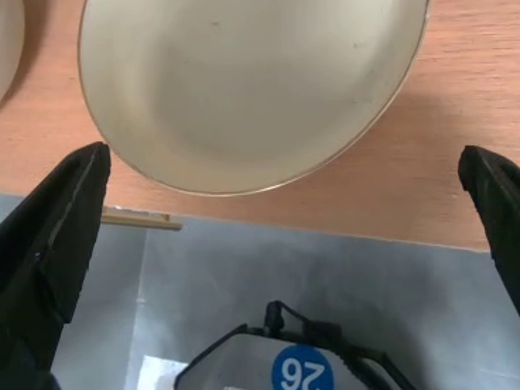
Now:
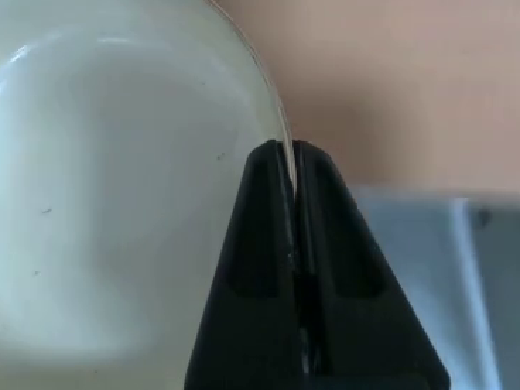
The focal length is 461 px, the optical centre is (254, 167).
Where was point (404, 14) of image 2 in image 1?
out of view
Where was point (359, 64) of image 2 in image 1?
[470, 119]
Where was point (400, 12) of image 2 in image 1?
[516, 69]
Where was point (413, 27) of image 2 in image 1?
out of view
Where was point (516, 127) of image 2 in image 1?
out of view
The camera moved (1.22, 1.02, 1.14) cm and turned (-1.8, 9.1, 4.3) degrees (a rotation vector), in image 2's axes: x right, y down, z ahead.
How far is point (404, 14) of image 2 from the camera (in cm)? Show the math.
Match in image 1: out of view, so can't triangulate
Estimated depth ≈ 17.4 cm
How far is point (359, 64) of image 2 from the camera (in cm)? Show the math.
Match in image 1: (470, 119)
Lens distortion: small
Corrected for the turn = (470, 119) rotated by (1.8, -9.1, -4.3) degrees = (383, 95)
Parallax in y = 95 - 64 = 31 px
Pixels from centre = 95 - 167 = -72 px
Depth = (focal length · move down - pixels from centre · move ahead) / parallax = (461 · 1.02 - (-72) · 1.14) / 31 = (470.22 - (-82.08)) / 31 = 552.3 / 31 = 17.8 cm
